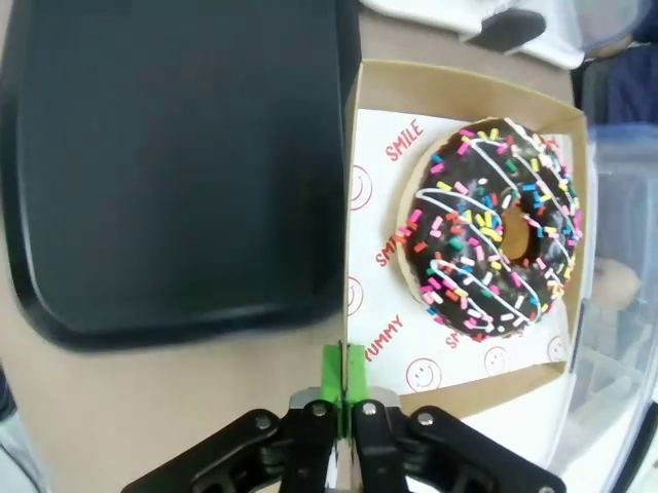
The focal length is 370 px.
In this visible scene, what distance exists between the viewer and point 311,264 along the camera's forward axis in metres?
0.244

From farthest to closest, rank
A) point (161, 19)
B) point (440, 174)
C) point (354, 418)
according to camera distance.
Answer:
point (161, 19)
point (440, 174)
point (354, 418)

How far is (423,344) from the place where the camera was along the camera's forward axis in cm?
17.1

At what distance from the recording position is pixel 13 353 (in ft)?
0.652

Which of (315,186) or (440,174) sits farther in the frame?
(315,186)

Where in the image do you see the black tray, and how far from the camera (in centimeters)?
(176, 154), 21.7 centimeters

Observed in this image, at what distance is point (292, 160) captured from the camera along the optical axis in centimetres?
23.8

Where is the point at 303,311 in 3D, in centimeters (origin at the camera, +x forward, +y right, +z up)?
(24.5, -1.3, -3.5)

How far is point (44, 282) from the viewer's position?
0.193 m

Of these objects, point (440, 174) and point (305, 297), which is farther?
point (305, 297)

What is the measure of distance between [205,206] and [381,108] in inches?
5.03

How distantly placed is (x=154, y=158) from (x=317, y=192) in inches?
4.21

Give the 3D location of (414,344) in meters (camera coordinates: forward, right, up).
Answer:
(0.170, 0.043, -0.041)

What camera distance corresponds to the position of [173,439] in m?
0.232

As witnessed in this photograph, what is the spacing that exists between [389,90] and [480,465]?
5.41 inches

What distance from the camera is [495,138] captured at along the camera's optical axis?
0.139m

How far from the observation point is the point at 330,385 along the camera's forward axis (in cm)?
11.6

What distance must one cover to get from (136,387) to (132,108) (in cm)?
18.4
